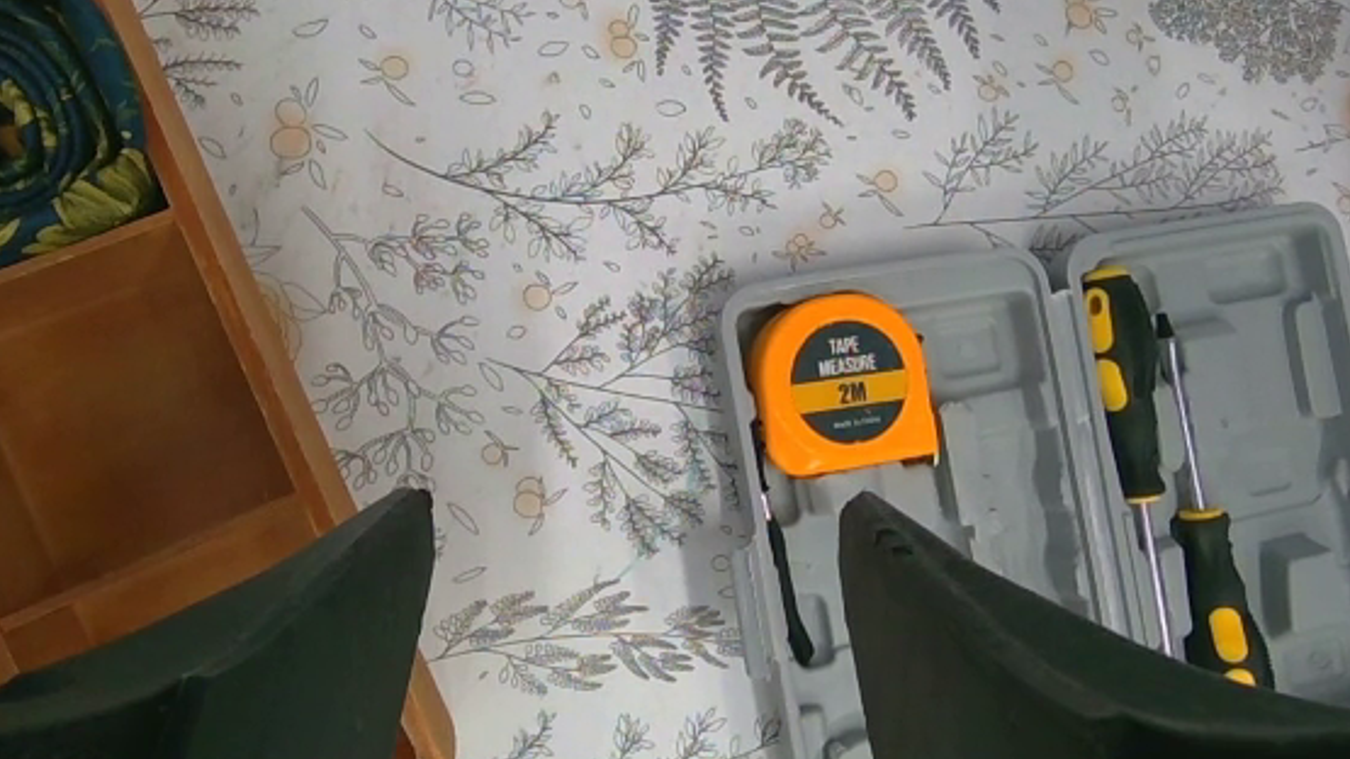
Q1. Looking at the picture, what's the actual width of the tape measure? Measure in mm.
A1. 57 mm

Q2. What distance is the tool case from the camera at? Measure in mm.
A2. 341 mm

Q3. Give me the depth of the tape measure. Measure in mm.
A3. 309 mm

